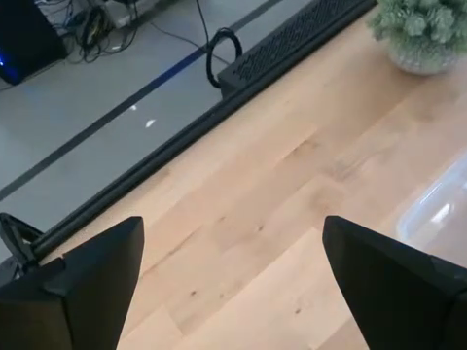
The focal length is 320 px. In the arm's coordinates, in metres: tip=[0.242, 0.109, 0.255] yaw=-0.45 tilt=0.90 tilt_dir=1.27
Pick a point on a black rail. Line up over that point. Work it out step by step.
Black rail: at (186, 146)
Going straight down, the gripper lands at: (265, 321)
Offset right in the picture ≈ -0.094 m
Offset up in the picture ≈ 0.241 m
Picture right, in the arm's axes = (cos(yaw), sin(yaw)) = (cos(-0.45), sin(-0.45)) = (0.900, -0.435)
Picture up, in the arm's axes = (-sin(yaw), cos(yaw)) = (0.435, 0.900)
Move = offset right × picture right + offset up × picture up = -0.094 × (0.900, -0.435) + 0.241 × (0.435, 0.900) = (0.020, 0.258) m
Target = tip + move = (0.242, 0.109) + (0.020, 0.258) = (0.262, 0.367) m
Length of the move = √(0.020² + 0.258²) = 0.259 m
Lined up to begin with (within 0.02 m)? 0.259 ≥ 0.02, so no
